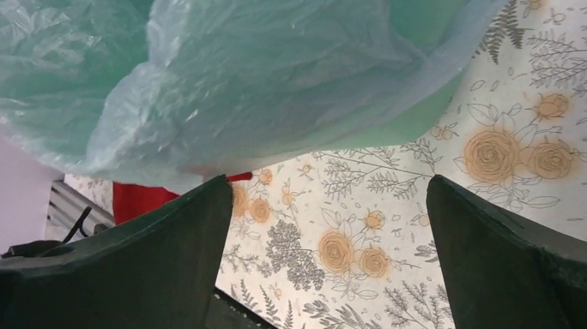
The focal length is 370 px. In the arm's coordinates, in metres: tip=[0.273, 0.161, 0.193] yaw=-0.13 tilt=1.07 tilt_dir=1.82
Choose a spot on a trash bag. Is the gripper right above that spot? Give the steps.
Trash bag: pixel (189, 52)
Where the gripper would land: (457, 172)
Error right in the image: about 0.004 m
Error up in the image: about 0.035 m
Image right, in the arm's axes = (cos(yaw), sin(yaw)) = (cos(-0.13), sin(-0.13)) = (0.992, -0.130)
Image up, in the arm's axes = (-sin(yaw), cos(yaw)) = (0.130, 0.992)
Move = error right * image right + error up * image up = 0.004 * (0.992, -0.130) + 0.035 * (0.130, 0.992) = (0.009, 0.034) m
Target = tip + move = (0.273, 0.161) + (0.009, 0.034) = (0.282, 0.195) m
Length of the move = sqrt(0.009^2 + 0.034^2) = 0.035 m
Lined up (within 0.02 m)? 0.035 >= 0.02, so no
